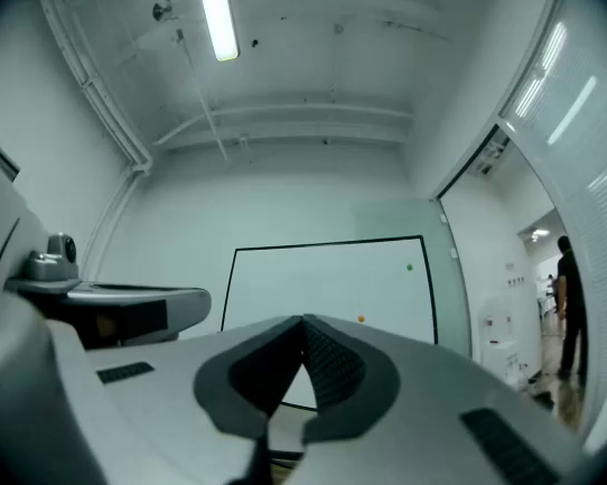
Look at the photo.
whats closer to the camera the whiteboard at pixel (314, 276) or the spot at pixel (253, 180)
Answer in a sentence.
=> Of the whiteboard at pixel (314, 276) and the spot at pixel (253, 180), the camera is closer to the whiteboard at pixel (314, 276).
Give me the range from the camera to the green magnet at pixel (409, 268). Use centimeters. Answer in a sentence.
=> The green magnet at pixel (409, 268) has a depth from the camera of 79.9 centimeters.
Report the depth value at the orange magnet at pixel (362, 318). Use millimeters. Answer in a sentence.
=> The camera sees the orange magnet at pixel (362, 318) at a depth of 778 millimeters.
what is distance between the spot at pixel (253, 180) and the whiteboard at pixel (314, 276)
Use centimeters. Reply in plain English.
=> Straight-line distance, the spot at pixel (253, 180) to the whiteboard at pixel (314, 276): 162.3 centimeters.
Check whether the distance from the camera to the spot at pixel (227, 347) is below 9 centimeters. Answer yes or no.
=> yes
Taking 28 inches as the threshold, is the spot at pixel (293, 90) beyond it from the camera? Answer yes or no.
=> yes
